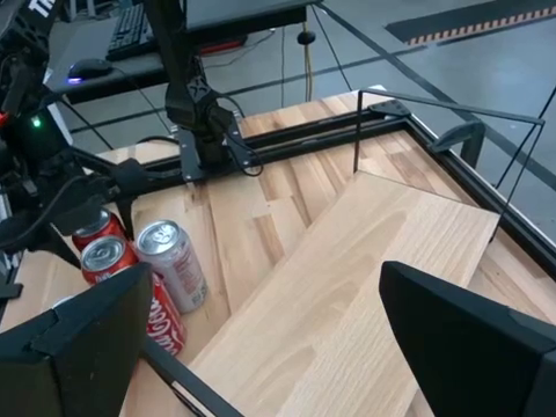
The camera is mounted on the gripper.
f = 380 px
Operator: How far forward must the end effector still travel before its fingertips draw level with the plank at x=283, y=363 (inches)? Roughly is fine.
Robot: Ignoring sideways offset, the plank at x=283, y=363 is ahead of the fingertips along the gripper's axis by 8 inches.
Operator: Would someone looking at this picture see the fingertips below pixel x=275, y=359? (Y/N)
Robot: N.
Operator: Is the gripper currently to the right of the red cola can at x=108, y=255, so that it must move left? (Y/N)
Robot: Y
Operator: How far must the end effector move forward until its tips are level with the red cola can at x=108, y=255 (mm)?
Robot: To be level with the red cola can at x=108, y=255, the gripper must still advance 293 millimeters.
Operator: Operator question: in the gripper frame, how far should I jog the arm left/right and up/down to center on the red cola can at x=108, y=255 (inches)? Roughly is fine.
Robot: In the gripper frame, pointing the fingers straight at the red cola can at x=108, y=255 calls for a shift of 6 inches to the left and 6 inches down.
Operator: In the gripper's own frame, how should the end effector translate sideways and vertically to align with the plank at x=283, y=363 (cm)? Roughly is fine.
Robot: To line the gripper up with the plank at x=283, y=363 in its own frame, it should move 4 centimeters to the right and 23 centimeters down.
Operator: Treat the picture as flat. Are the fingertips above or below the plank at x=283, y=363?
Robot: In the picture, the fingertips are above the plank at x=283, y=363.
